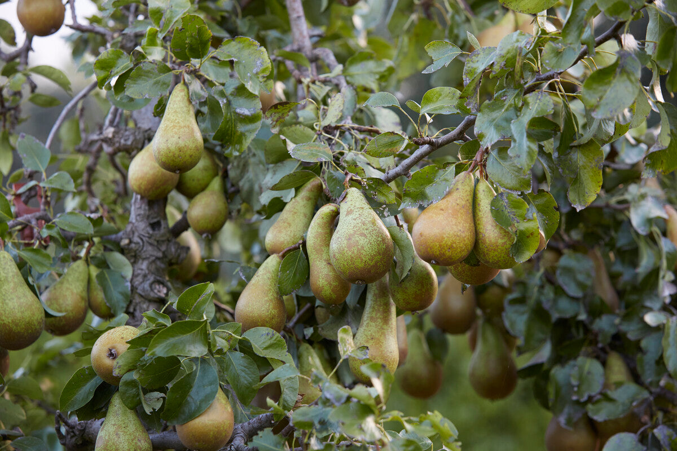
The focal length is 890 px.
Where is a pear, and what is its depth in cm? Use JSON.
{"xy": [377, 329], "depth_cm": 95.1}
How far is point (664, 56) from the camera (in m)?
0.802
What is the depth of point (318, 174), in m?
1.056
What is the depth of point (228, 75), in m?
1.044
